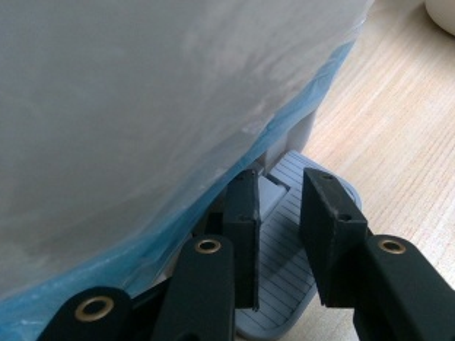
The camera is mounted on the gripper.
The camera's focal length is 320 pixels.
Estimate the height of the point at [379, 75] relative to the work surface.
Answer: About 0.0cm
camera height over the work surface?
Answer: About 11.4cm
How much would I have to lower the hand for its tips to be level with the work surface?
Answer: About 1.9cm
